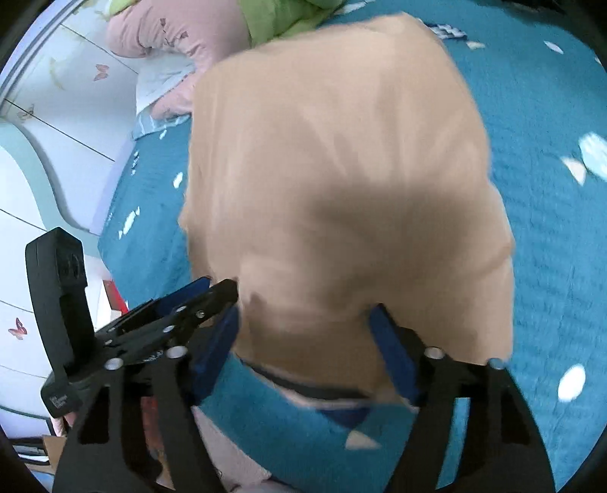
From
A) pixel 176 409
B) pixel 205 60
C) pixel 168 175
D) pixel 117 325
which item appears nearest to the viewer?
pixel 176 409

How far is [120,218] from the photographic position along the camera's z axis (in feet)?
2.034

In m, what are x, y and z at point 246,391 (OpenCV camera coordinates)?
(-0.062, 0.160, 0.219)

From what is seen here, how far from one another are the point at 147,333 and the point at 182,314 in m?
0.026

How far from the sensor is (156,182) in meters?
0.506

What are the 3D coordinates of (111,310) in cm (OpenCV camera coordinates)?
(-69.4, 22.7, 61.5)

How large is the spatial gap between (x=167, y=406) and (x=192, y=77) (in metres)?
0.571

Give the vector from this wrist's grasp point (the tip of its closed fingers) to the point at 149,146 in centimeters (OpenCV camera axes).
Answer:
(-54.9, -39.9, 52.1)

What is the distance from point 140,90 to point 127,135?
37.7 centimetres

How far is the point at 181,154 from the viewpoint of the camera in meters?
0.463

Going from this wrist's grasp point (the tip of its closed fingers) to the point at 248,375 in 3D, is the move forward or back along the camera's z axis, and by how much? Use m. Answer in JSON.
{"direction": "forward", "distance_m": 0.095}

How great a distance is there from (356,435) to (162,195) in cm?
55.3

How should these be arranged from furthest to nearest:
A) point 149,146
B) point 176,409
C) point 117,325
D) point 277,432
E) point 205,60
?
point 149,146
point 205,60
point 277,432
point 117,325
point 176,409

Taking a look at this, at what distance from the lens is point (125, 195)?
0.658 meters

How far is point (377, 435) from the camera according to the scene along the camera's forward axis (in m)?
0.146

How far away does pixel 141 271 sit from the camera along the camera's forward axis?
42.6cm

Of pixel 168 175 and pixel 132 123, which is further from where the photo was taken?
pixel 132 123

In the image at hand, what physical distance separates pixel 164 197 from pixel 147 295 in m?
0.217

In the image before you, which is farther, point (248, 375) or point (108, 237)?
point (108, 237)

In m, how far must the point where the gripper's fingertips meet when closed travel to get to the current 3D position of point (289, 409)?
0.139

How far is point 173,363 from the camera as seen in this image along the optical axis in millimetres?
68

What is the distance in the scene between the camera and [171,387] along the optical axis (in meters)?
0.057

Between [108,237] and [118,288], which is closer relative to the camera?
[118,288]

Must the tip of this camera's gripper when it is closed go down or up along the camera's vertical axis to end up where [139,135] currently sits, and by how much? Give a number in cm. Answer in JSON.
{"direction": "up", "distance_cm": 50.3}

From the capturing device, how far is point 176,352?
0.241 ft

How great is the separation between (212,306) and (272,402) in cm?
13.9

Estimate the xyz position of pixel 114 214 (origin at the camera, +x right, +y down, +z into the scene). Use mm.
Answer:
(-727, -129, 678)
